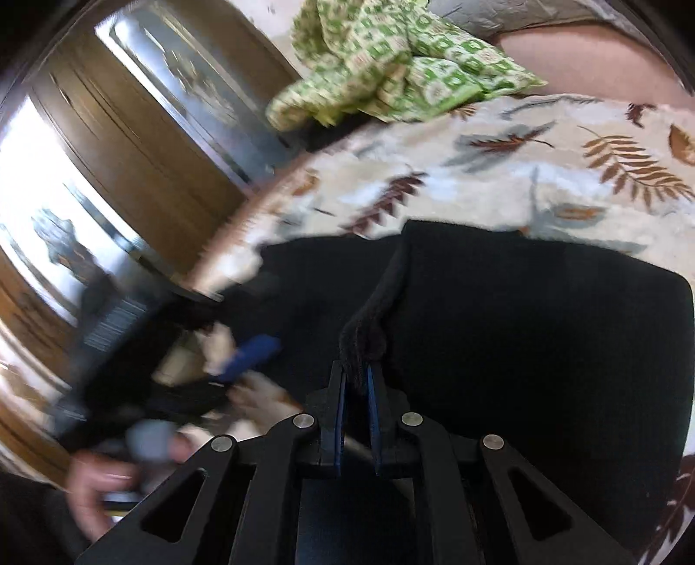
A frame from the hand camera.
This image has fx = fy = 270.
lens-to-spot at pixel (x=461, y=287) distance (centimetres):
13.6
estimated depth of the spot at pixel (x=525, y=317) (centimetres):
10.9
the spot at pixel (x=444, y=338) depth from viewpoint (centimetres):
13.0
depth at the spot at pixel (x=420, y=109) (centimetres):
39.4
the spot at pixel (x=515, y=157) depth value (centimetres):
20.6
